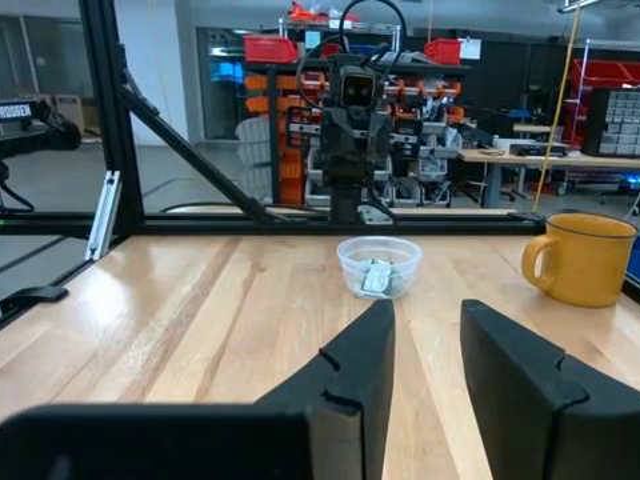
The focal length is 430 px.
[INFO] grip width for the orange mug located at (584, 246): 11.8 cm
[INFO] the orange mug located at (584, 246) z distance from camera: 50.0 cm
